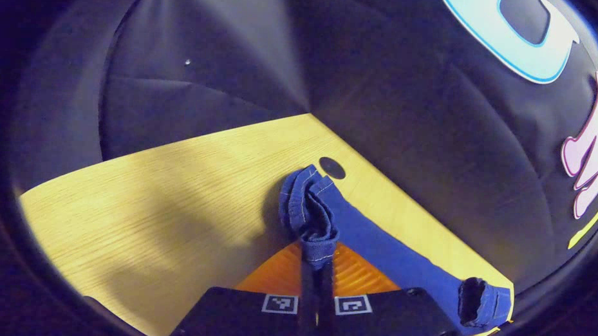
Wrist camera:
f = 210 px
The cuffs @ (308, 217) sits 16.7 cm from the camera.
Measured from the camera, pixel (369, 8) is 21.5 cm away.
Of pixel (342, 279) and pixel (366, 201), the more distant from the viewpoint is pixel (366, 201).
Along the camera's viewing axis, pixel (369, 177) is 34.2 cm out.
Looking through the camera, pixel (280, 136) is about 28.9 cm away.
